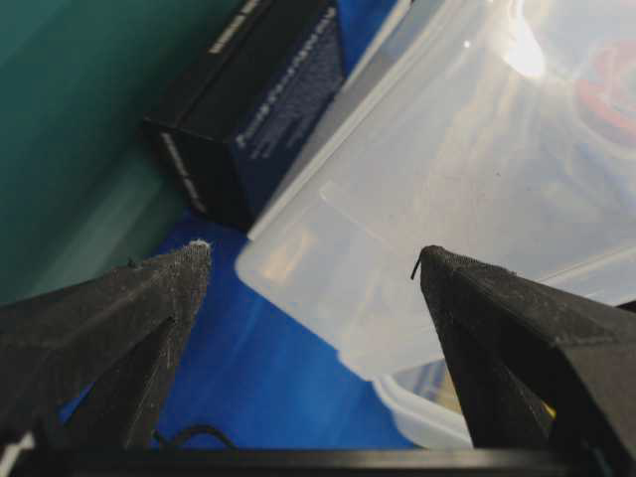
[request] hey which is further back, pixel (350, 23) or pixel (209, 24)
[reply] Pixel (350, 23)
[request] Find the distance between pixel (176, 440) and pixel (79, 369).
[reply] 24.4 centimetres
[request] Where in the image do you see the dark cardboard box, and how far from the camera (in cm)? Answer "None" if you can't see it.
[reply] (252, 108), 29.9 centimetres
